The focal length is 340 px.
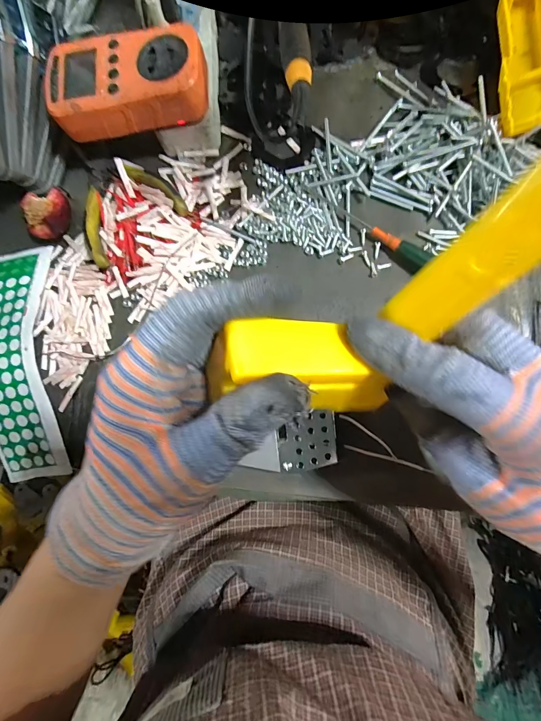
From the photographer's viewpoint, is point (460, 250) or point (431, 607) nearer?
point (460, 250)

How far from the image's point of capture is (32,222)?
31.2 cm

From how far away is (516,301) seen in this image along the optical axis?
28.3 centimetres

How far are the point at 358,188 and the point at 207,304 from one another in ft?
0.804

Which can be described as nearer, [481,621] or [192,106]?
[192,106]

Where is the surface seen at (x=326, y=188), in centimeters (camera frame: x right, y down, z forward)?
(5.1, -15.6, 30.9)

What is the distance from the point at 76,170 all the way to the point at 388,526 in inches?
20.10

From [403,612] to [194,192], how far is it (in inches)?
16.67

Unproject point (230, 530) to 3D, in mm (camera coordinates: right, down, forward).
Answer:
(-45, 190, 381)

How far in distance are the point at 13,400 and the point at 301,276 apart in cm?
27.3

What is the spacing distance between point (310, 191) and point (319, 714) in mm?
363

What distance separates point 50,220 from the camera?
311mm

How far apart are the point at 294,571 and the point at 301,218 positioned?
31.2cm

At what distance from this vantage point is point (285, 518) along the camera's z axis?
385mm

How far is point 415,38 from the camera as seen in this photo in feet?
1.039

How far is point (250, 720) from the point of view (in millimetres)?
163

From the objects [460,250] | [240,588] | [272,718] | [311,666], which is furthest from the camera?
[240,588]

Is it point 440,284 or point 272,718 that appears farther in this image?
point 272,718

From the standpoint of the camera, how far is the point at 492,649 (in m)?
0.922

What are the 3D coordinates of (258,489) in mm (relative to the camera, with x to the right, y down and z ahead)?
(-10, 106, 280)

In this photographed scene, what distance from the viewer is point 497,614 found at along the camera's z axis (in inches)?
36.62

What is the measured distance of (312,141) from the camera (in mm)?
316

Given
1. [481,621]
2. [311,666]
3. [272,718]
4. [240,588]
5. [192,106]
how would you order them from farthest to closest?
1. [481,621]
2. [240,588]
3. [192,106]
4. [311,666]
5. [272,718]
